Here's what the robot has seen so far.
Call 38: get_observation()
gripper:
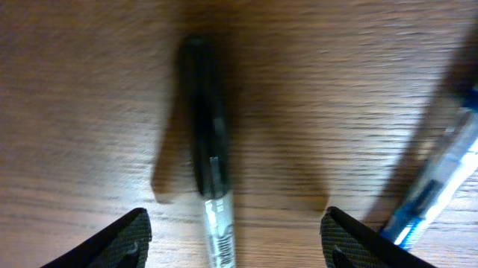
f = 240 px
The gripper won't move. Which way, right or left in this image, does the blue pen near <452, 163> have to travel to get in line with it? Left
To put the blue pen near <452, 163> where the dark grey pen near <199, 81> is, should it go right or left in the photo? Left
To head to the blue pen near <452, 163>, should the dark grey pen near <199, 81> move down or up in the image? Down
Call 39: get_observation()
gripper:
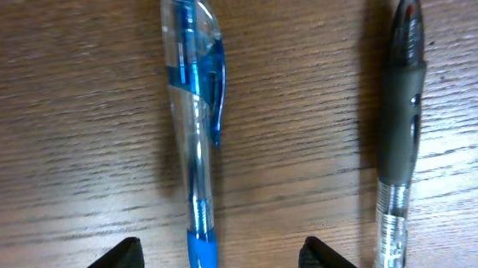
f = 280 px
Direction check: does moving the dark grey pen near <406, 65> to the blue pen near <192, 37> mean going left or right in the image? Left
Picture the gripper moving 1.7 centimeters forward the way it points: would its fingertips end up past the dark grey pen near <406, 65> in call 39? Yep
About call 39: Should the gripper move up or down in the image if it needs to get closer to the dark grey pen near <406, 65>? Up
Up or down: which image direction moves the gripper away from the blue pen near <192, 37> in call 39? Down
